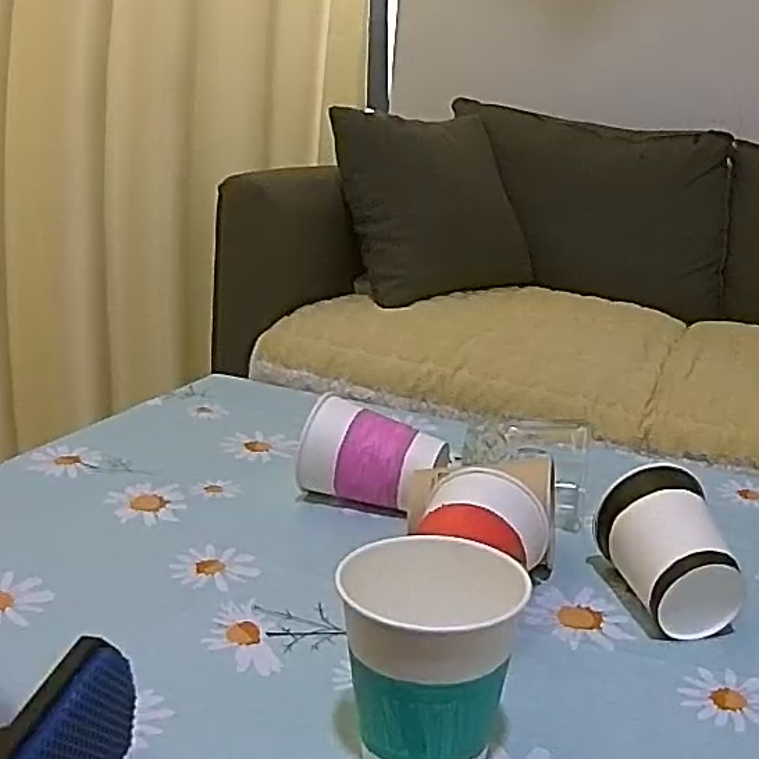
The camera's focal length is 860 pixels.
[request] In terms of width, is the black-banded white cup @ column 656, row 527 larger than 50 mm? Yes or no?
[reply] yes
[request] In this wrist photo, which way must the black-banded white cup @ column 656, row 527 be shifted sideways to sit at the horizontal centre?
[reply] left
